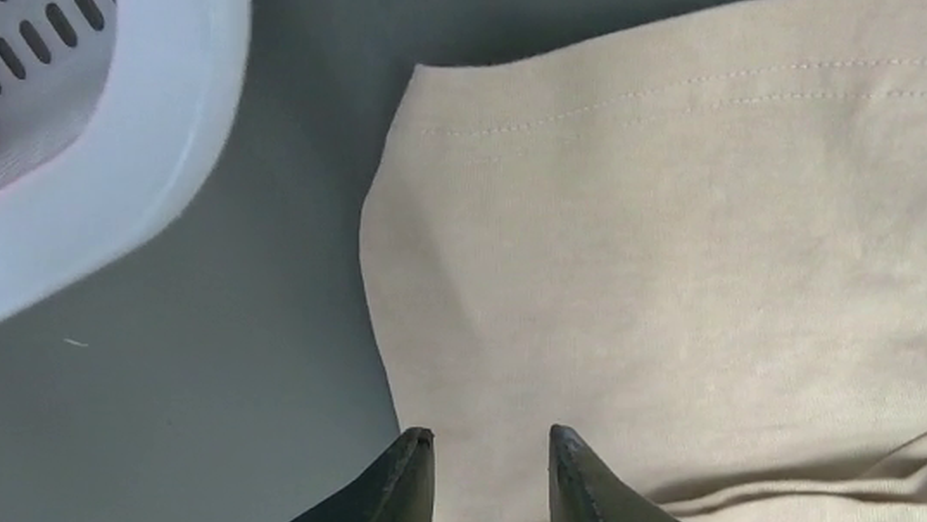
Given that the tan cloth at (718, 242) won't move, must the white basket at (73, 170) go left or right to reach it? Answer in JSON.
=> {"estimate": "right"}
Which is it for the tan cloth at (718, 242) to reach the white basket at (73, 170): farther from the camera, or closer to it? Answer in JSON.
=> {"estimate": "closer"}
